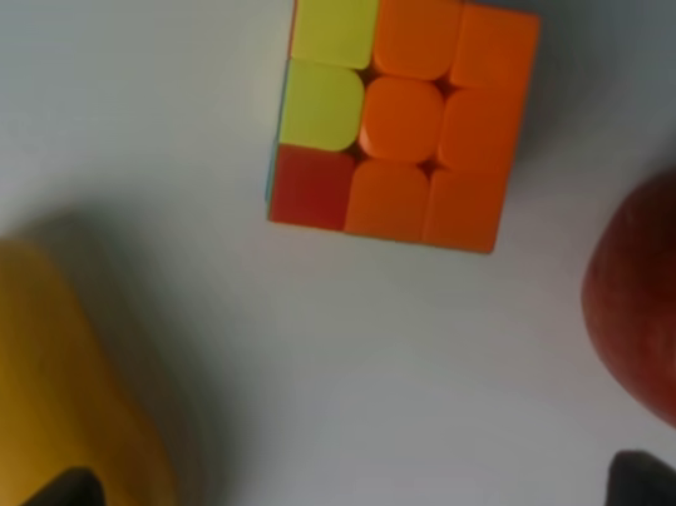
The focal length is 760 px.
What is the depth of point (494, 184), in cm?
18.2
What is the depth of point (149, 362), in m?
0.247
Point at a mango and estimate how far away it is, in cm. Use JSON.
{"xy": [28, 415], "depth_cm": 19.6}
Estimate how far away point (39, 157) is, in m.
0.232
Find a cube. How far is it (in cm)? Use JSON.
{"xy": [403, 119], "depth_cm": 17.9}
